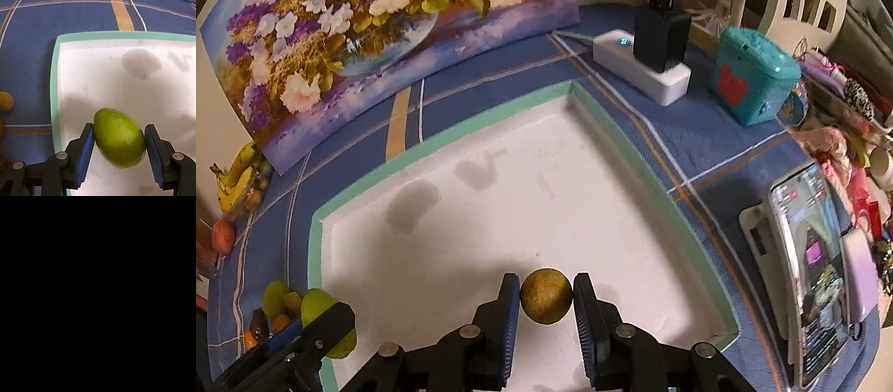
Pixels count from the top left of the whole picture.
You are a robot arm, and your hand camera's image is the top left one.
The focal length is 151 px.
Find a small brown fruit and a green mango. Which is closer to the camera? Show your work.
Small brown fruit: pixel (3, 101), depth ≈ 13.6 cm
Green mango: pixel (119, 144), depth ≈ 9.7 cm
Compare the depths: 9.7 < 13.6
Answer: green mango
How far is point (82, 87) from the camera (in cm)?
17.6
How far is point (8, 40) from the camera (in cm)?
18.3
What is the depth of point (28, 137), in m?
0.141
